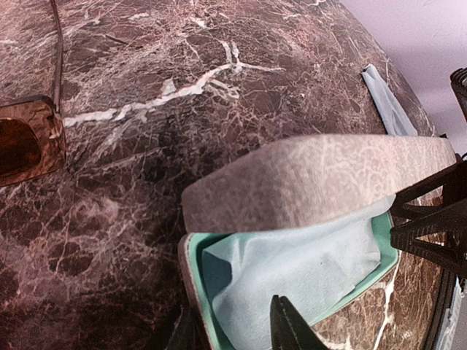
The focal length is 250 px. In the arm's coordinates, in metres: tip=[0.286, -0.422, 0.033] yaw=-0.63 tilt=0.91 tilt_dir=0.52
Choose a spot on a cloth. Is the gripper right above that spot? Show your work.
Cloth: pixel (314, 265)
Where the gripper would land: (224, 306)
Offset right in the image ≈ 0.058 m
Offset up in the image ≈ 0.016 m
Image right, in the arm's axes = (cos(yaw), sin(yaw)) = (cos(-0.63), sin(-0.63)) = (0.808, -0.589)
Image up, in the arm's axes = (-sin(yaw), cos(yaw)) = (0.589, 0.808)
Move = offset right * image right + offset up * image up = 0.058 * (0.808, -0.589) + 0.016 * (0.589, 0.808) = (0.056, -0.021) m
Target = tip + move = (0.286, -0.422) + (0.056, -0.021) = (0.342, -0.443) m
Distance to move = sqrt(0.056^2 + (-0.021)^2) = 0.060 m
Lined up (within 0.02 m)? 0.060 >= 0.02, so no
